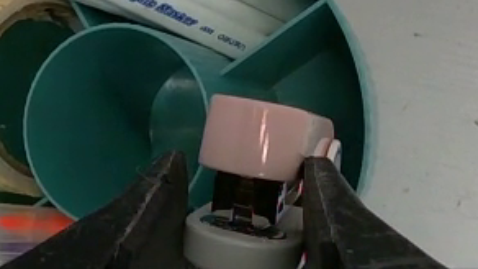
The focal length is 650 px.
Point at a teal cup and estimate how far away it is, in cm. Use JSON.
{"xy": [120, 95], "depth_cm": 25.4}
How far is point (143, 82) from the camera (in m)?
0.267
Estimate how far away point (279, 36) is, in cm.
21.1
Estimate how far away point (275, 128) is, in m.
0.136
